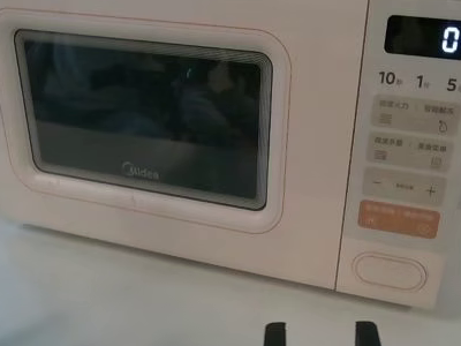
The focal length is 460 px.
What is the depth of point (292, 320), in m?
0.357
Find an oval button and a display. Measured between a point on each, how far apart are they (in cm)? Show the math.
Oval button: pixel (406, 275), depth ≈ 35.1 cm
Display: pixel (436, 38), depth ≈ 28.7 cm
Offset in the image plane ≈ 16.2 cm
Depth offset = 35.1 - 28.7 = 6.4 cm
Distance = √(offset in the image plane² + depth offset²) = √(16.2² + 6.4²) = 17.4 cm
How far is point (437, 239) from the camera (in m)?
0.335
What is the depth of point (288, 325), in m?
0.351
